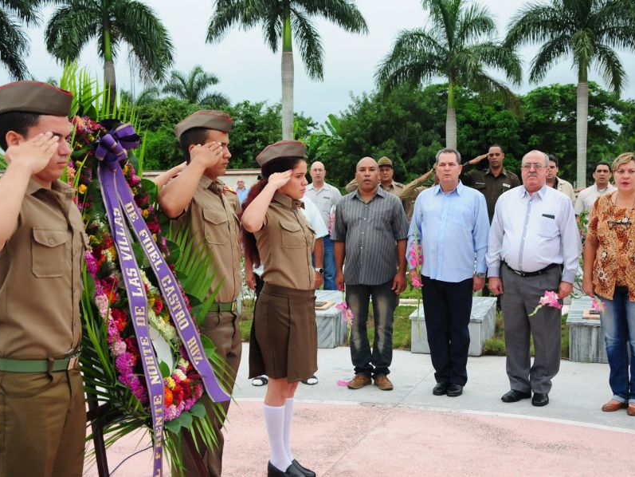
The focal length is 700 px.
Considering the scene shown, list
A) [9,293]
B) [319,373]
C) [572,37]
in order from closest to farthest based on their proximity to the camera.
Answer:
[9,293] → [319,373] → [572,37]

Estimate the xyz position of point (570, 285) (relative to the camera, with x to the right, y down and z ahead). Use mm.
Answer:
(2005, 375, 5474)

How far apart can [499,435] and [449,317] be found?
1368 millimetres

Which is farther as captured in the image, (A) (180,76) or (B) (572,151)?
(A) (180,76)

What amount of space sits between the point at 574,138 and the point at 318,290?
31087mm

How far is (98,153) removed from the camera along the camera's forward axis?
2.71 m

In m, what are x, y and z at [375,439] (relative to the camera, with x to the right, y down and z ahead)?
(0.40, 1.37, 4.75)

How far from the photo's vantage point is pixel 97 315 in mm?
2649

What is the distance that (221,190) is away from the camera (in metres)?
3.78

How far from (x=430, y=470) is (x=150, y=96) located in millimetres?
45614

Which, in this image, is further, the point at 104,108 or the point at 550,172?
the point at 550,172

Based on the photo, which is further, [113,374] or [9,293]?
[113,374]

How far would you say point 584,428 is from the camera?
4.89 m

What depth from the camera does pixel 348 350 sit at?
7.56 meters

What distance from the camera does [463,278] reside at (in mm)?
5840

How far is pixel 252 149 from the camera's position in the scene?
33.6 meters

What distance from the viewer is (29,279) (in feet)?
7.35

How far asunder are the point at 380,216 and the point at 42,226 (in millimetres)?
4104

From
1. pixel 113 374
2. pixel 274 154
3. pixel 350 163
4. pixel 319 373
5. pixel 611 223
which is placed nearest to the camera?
pixel 113 374

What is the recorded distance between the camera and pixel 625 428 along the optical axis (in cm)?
488

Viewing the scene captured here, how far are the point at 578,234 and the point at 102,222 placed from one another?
4026 mm

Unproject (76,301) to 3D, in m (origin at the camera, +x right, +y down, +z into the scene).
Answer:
(-0.82, 0.22, 2.40)

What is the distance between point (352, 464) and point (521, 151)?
34265 millimetres
